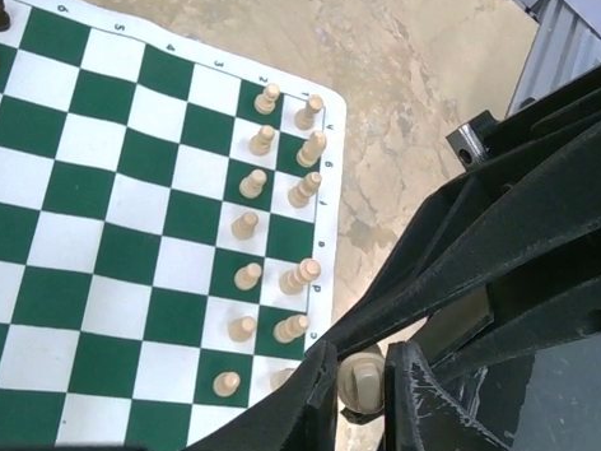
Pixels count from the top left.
Find the distance between the point at (x=4, y=205) and the camera. Give it in cm.
Somewhere near 37.6 cm.
please estimate depth for the point at (x=127, y=139)
Give it in cm.
The depth is 41.7 cm.
Work out how far the point at (x=293, y=184) is from the point at (x=127, y=139). Give it in cm.
It's about 12.4 cm.
I want to know how far the point at (x=4, y=205) is from the point at (x=248, y=212). Give it in cm.
They're about 14.8 cm apart.
At what distance from the camera does the point at (x=285, y=265) appear? Give it in cm.
The point at (x=285, y=265) sits about 42.8 cm away.
Estimate depth: the point at (x=499, y=404). Give it in cm.
I'd estimate 44.3 cm.
